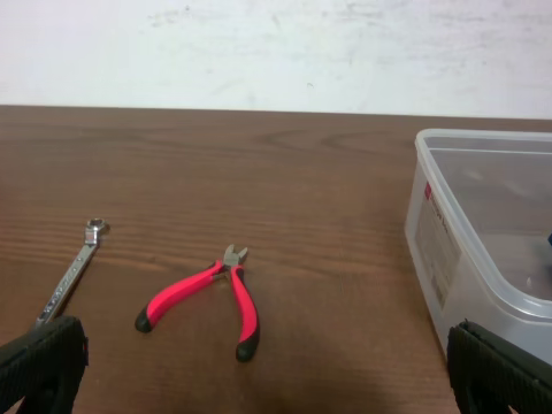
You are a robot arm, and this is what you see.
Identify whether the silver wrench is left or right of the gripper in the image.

Left

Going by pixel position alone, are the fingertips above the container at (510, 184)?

No

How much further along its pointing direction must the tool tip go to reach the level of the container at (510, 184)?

Approximately 22.8 cm

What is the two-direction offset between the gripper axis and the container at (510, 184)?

Right: 21.0 cm, down: 5.2 cm

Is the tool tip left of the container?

Yes

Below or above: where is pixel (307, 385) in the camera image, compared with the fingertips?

Below

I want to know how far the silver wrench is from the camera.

Approximately 34.4 cm

